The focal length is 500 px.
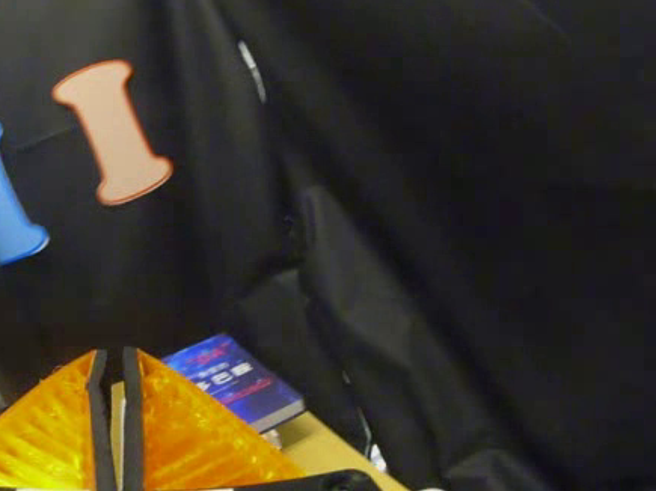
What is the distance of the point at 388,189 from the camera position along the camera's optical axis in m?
0.790

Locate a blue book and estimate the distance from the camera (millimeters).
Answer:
(226,371), 709 millimeters

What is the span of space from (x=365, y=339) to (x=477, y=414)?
0.303 meters

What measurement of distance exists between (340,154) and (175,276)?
44.4 centimetres

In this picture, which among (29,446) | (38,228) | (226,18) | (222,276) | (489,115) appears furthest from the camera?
(222,276)

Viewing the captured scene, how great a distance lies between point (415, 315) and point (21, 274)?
0.749 metres

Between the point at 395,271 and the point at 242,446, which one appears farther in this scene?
the point at 395,271

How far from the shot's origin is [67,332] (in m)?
0.840

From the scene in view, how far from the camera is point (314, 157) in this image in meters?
0.902

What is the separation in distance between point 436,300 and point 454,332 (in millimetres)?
80

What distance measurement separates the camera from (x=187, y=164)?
3.104ft

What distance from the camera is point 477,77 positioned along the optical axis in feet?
1.841

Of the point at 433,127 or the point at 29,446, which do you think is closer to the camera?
the point at 29,446

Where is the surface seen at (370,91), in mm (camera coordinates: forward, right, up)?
(704, 76, 254)

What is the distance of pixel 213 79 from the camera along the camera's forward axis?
898mm

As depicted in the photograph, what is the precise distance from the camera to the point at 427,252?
2.640 ft

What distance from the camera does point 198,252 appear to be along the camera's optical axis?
100.1 cm

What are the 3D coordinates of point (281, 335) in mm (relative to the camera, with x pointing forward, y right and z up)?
(1073, -92, -225)
